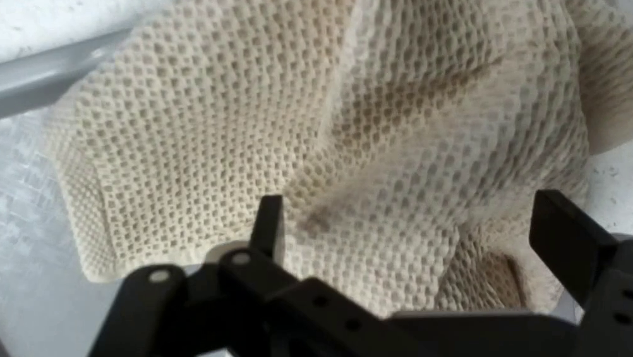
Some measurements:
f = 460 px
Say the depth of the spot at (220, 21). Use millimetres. approx. 147 millimetres
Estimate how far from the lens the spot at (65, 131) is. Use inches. approx. 6.5 inches
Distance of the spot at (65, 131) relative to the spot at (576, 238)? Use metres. approx. 0.170 metres
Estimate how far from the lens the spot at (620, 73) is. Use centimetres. approx. 17.0 centimetres
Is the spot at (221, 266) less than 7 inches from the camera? yes
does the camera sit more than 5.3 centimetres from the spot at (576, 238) yes
